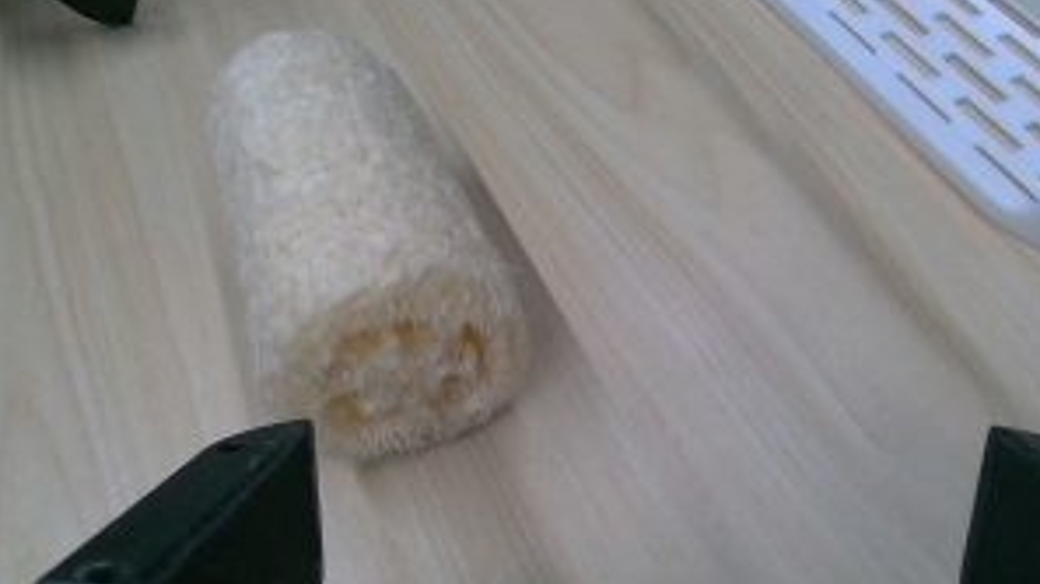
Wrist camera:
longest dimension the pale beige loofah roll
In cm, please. 8.9 cm
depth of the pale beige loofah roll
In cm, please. 12.0 cm
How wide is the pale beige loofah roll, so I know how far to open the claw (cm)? 4.3 cm
